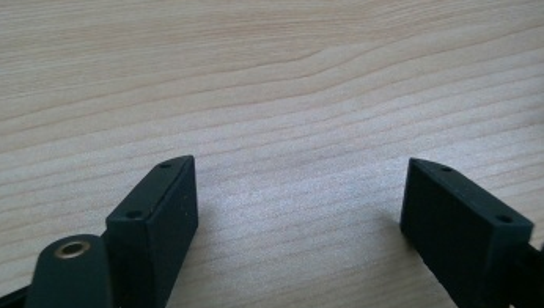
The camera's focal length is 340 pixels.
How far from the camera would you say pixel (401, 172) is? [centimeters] Roughly 12.1 cm.
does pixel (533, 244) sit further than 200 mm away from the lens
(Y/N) N
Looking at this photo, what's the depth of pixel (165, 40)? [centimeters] The camera is 15.0 cm from pixel (165, 40).
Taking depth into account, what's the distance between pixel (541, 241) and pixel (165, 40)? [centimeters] They're about 16.0 cm apart.
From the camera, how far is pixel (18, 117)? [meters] The camera is 0.129 m from pixel (18, 117).
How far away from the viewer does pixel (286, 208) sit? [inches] I'd say 4.5 in.
